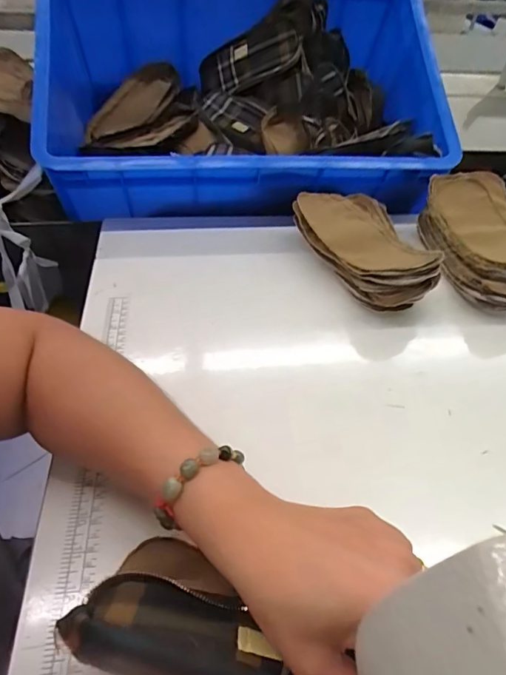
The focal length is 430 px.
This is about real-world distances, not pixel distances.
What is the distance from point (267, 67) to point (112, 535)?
2.412 feet

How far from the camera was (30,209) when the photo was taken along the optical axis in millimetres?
605

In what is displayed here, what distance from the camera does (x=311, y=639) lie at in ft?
0.611

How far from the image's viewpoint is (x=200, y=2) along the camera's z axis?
72.9 cm

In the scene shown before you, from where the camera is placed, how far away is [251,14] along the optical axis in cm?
77.8

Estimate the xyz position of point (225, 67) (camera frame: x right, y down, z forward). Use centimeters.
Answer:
(-4.3, -41.8, 77.8)

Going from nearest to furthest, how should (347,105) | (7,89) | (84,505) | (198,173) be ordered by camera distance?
(84,505) → (198,173) → (7,89) → (347,105)

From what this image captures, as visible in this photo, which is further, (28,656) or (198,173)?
(198,173)

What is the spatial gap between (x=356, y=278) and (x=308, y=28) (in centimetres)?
44.0

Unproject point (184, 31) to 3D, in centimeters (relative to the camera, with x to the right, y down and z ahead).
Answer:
(-10.6, -46.6, 77.4)

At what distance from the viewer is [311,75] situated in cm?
75.5

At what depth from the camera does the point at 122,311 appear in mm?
469

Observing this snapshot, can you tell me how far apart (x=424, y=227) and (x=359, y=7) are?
40.6cm

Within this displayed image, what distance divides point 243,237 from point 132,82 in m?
0.377

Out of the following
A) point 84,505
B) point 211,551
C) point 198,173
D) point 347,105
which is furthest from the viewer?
point 347,105

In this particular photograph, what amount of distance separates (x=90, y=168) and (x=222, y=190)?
0.158 meters

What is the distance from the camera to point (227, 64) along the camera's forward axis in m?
0.776

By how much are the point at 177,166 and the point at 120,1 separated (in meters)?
0.323

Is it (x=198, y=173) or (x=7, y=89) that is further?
(x=7, y=89)

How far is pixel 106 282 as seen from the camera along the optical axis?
1.649 ft

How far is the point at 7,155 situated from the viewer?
0.587m

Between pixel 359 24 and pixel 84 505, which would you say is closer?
pixel 84 505

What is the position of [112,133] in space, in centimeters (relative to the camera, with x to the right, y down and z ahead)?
(-21.0, -29.4, 71.4)
